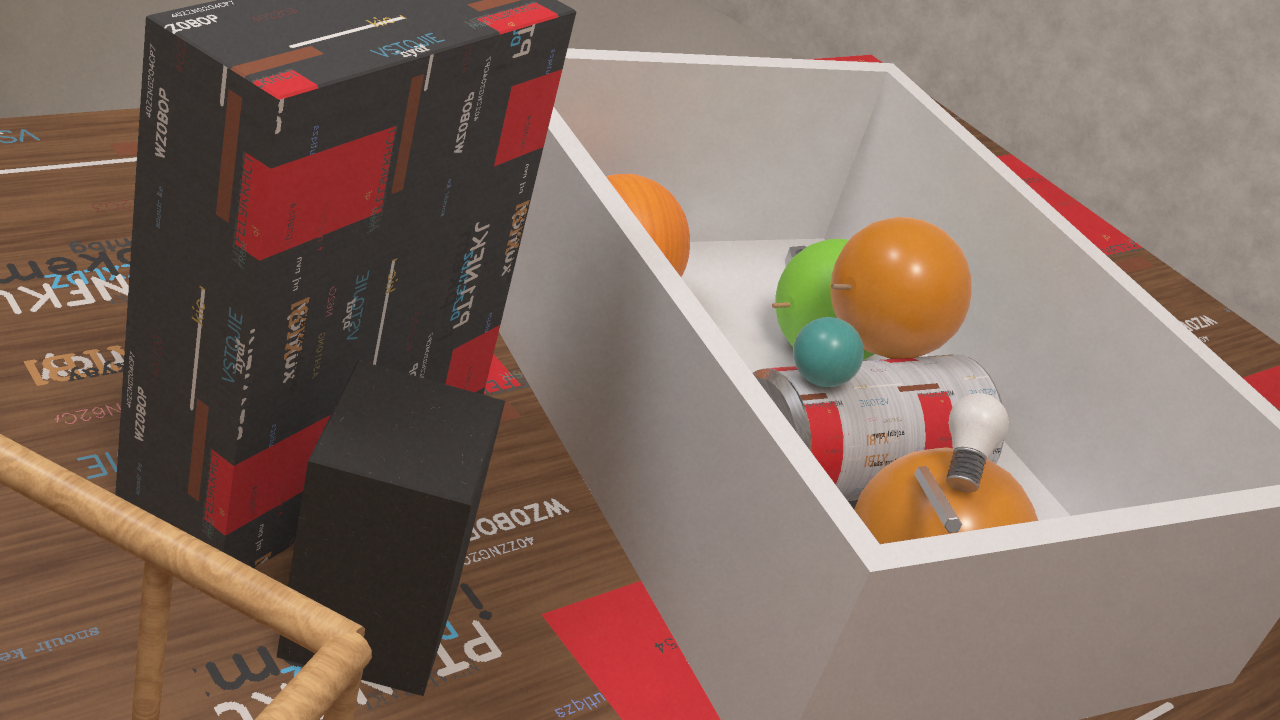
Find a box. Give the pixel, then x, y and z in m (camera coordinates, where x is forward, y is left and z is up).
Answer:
(392,515), at (0.503, 0.085, -0.054)

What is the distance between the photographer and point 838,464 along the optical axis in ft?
2.162

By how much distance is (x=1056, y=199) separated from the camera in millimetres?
1068

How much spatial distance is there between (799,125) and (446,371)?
1.051ft

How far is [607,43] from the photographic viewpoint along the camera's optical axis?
3241 mm

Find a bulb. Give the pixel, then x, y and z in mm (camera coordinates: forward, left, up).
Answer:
(974,438), at (595, -136, -32)

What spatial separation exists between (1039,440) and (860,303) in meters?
0.143

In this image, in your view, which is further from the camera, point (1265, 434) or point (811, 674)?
point (1265, 434)

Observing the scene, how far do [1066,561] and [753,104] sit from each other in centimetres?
37.5

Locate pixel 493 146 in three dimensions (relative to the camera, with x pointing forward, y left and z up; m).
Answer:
(0.563, 0.057, 0.082)

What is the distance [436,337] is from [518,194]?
6.8 centimetres

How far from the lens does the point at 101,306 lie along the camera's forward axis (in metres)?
0.690

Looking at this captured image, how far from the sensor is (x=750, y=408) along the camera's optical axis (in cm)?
54.8

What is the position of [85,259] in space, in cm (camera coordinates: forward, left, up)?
(71.7, 27.2, 4.9)

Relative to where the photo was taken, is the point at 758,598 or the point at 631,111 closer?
the point at 758,598

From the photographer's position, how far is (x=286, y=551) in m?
0.594

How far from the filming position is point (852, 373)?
25.63 inches

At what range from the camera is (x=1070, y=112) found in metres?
3.082

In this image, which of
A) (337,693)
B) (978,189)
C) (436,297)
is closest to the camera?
(337,693)
